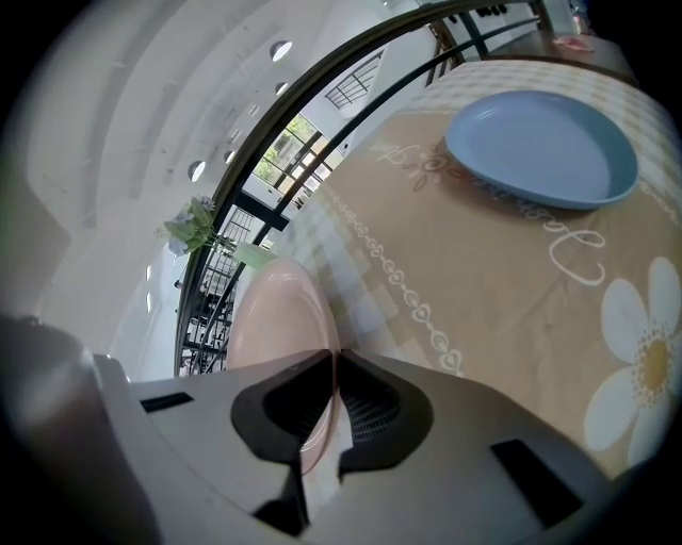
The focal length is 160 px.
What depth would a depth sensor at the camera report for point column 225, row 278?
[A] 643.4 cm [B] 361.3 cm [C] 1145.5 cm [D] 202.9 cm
B
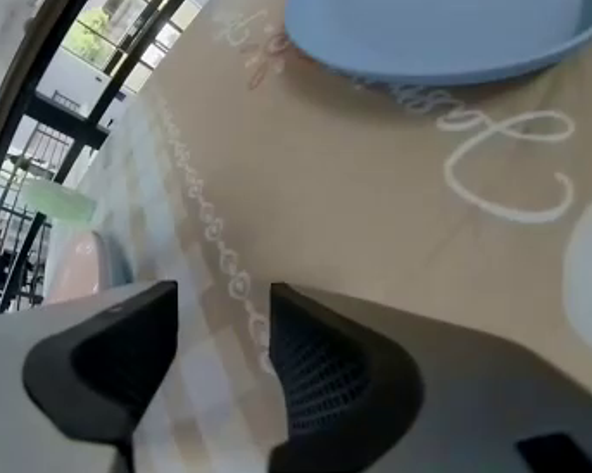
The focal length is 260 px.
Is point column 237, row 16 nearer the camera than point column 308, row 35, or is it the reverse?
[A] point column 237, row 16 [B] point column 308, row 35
B
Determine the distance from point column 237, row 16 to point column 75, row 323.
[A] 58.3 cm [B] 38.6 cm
B
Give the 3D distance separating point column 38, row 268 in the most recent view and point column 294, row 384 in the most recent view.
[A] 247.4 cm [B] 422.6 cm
B
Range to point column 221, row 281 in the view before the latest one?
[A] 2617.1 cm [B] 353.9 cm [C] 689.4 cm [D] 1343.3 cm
B
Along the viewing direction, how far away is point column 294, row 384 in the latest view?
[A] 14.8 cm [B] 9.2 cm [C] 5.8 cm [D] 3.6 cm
B
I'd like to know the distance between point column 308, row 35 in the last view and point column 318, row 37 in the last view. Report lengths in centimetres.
0.7 cm
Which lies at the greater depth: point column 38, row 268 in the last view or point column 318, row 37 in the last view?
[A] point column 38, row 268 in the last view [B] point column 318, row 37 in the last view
A
